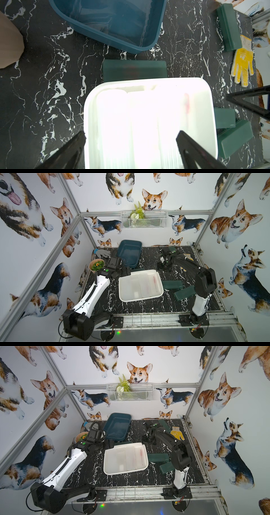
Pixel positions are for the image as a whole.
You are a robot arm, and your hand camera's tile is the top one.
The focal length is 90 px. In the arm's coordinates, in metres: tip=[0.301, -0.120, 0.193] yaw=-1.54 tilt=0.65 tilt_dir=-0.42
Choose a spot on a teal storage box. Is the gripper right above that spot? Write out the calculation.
Teal storage box: at (102, 33)
Where the gripper would land: (114, 111)
Gap right in the picture ≈ -0.031 m
Gap up in the picture ≈ 0.161 m
Picture right, in the arm's axes = (cos(yaw), sin(yaw)) = (cos(-1.54), sin(-1.54)) = (0.031, -1.000)
Picture up, in the arm's axes = (-sin(yaw), cos(yaw)) = (1.000, 0.031)
Move = gap right × picture right + gap up × picture up = -0.031 × (0.031, -1.000) + 0.161 × (1.000, 0.031) = (0.160, 0.036) m
Goal = tip + move = (0.301, -0.120) + (0.160, 0.036) = (0.461, -0.084) m
Length of the move = √(0.160² + 0.036²) = 0.164 m
Lined up (within 0.02 m)? 0.164 ≥ 0.02, so no
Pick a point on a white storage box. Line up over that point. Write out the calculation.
White storage box: at (90, 111)
Where the gripper would land: (114, 111)
Gap right in the picture ≈ -0.051 m
Gap up in the picture ≈ 0.008 m
Picture right, in the arm's axes = (cos(yaw), sin(yaw)) = (cos(-1.54), sin(-1.54)) = (0.031, -1.000)
Picture up, in the arm's axes = (-sin(yaw), cos(yaw)) = (1.000, 0.031)
Move = gap right × picture right + gap up × picture up = -0.051 × (0.031, -1.000) + 0.008 × (1.000, 0.031) = (0.006, 0.051) m
Goal = tip + move = (0.301, -0.120) + (0.006, 0.051) = (0.307, -0.069) m
Length of the move = √(0.006² + 0.051²) = 0.051 m
Lined up already (within 0.02 m)? 0.051 ≥ 0.02, so no
